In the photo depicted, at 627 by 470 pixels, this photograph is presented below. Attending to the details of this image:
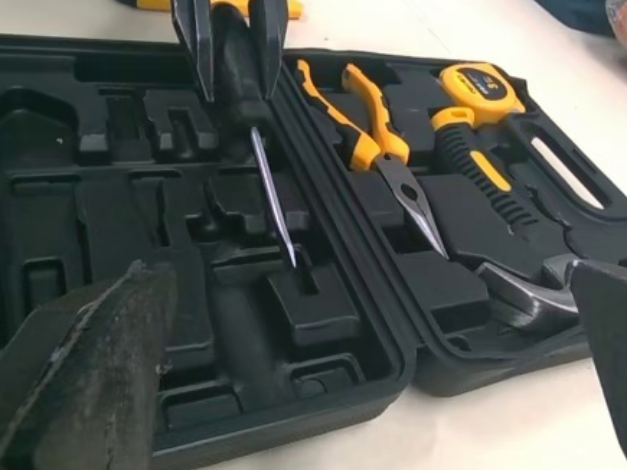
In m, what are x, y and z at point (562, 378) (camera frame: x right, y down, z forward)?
(0.113, 0.065, 0.254)

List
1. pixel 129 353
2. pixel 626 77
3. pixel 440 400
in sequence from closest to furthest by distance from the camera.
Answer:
1. pixel 129 353
2. pixel 440 400
3. pixel 626 77

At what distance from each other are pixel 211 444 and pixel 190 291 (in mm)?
59

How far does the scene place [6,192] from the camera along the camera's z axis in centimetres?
23.7

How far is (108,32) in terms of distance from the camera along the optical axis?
14.03 inches

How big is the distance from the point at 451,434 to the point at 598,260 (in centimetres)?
12.9

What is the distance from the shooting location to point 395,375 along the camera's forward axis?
0.20 meters

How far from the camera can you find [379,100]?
1.078 ft

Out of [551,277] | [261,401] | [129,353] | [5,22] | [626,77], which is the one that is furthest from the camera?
[626,77]

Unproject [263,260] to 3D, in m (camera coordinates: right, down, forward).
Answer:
(-0.021, 0.010, 0.242)

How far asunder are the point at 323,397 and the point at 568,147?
0.823 feet

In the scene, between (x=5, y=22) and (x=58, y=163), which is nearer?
(x=58, y=163)

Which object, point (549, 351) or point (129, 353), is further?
point (549, 351)

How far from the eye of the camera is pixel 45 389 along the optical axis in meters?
0.06

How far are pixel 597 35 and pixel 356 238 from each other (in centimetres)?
52.4

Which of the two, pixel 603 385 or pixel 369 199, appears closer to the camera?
pixel 603 385

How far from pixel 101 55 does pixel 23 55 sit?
0.04 meters

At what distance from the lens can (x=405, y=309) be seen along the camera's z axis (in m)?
0.23

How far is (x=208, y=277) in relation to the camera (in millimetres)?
227

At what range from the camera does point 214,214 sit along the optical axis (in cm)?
24.6

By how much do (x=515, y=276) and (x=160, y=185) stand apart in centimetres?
16.2

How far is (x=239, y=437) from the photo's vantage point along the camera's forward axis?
177 mm

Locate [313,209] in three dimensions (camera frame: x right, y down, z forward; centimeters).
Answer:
(0.0, -1.2, 25.6)
